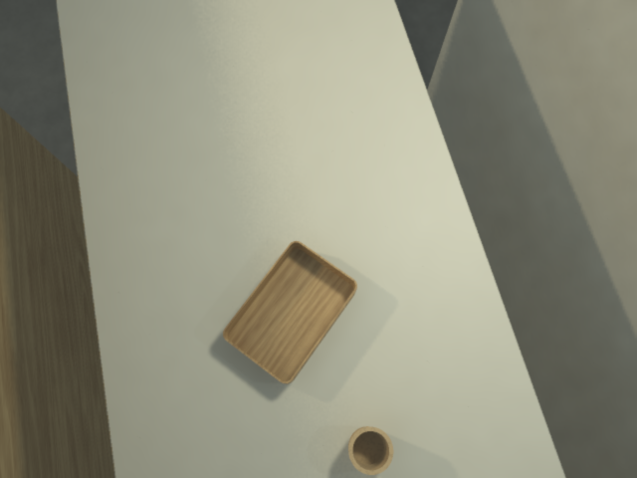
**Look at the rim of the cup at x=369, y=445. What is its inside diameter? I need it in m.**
0.042

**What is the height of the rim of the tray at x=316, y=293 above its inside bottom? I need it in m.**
0.030

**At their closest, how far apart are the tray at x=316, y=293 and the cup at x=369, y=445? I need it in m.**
0.096

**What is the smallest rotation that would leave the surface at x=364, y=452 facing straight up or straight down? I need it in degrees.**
0

